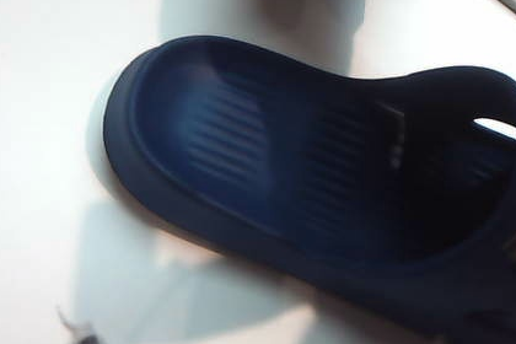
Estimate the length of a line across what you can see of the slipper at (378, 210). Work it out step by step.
Real size ≈ 11.0 cm
Opposite edges: (343, 297), (436, 69)
Apparent size = sqrt((436 - 343)^2 + (297 - 69)^2) = 246 px
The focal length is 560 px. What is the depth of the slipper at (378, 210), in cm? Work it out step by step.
Distance from the camera = focal length * real size / apparent size = 560 * 11.0 / 246 = 25.0 cm
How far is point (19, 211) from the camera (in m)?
0.21
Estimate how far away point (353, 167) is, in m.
0.25
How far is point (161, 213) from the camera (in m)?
0.22
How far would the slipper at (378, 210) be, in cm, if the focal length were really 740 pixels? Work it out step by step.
Distance from the camera = focal length * real size / apparent size = 740 * 11.0 / 246 = 33.1 cm
